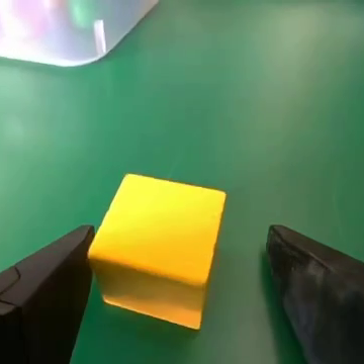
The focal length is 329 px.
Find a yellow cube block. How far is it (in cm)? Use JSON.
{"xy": [158, 248], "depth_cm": 7.7}
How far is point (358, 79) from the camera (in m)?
0.17
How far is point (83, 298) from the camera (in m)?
0.09
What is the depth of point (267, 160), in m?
0.13
